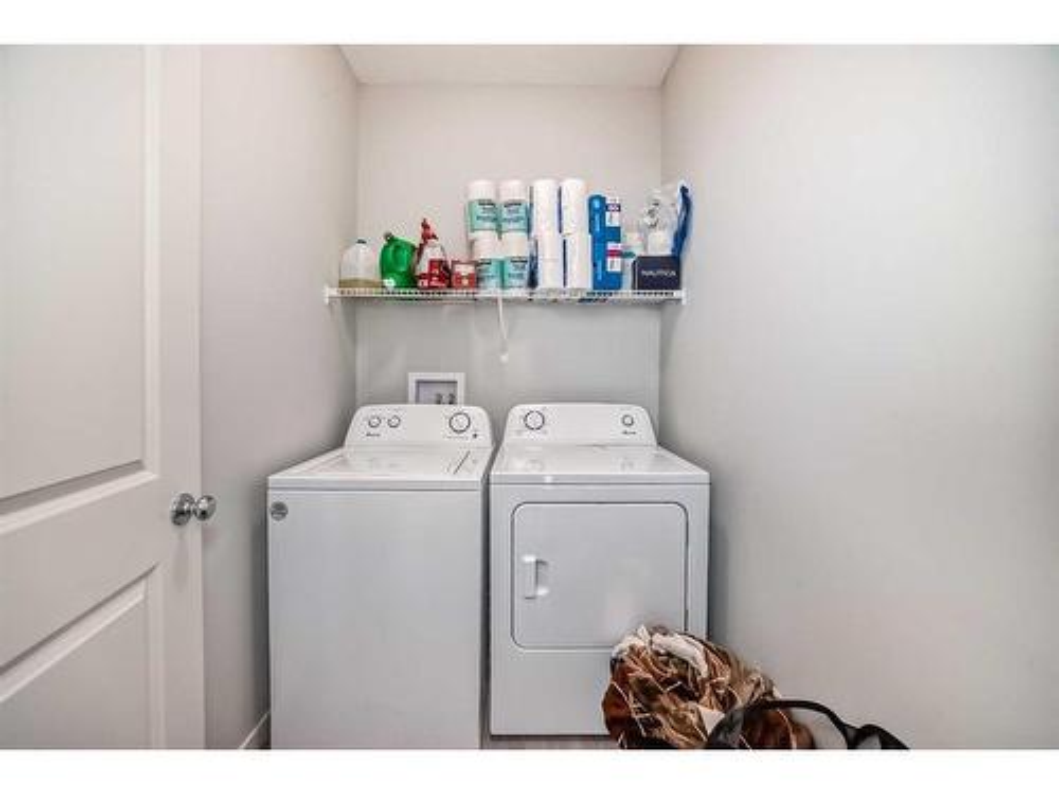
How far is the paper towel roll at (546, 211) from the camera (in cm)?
193.2
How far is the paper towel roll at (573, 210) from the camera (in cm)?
192.0
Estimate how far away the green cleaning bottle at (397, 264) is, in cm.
199.7
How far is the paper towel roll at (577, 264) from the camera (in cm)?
190.3
